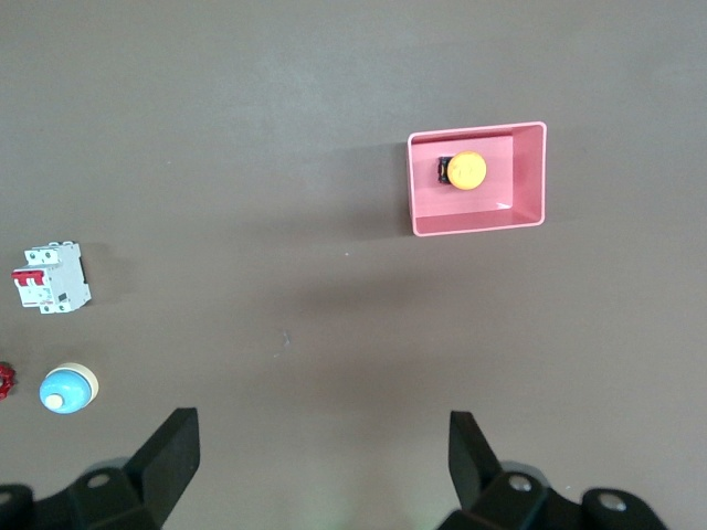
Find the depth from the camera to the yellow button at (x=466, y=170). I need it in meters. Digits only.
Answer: 0.434
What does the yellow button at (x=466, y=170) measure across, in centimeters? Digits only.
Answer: 4.1
